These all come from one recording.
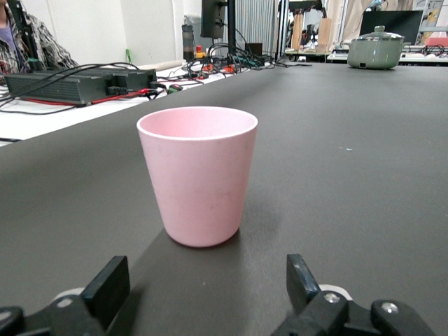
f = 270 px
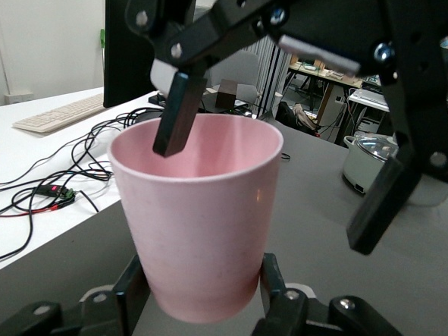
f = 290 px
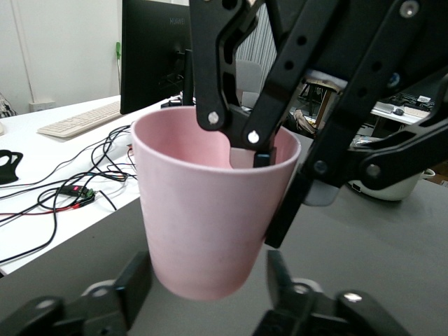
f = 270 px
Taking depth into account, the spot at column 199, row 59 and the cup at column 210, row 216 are 7.0 cm apart.
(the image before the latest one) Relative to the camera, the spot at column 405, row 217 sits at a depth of 86.1 cm.
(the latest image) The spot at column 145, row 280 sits 14.9 cm from the camera.
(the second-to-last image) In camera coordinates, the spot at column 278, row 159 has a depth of 10.6 cm.
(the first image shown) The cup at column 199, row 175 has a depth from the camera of 15.2 cm.
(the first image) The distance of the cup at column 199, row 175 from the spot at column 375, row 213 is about 15.6 cm.
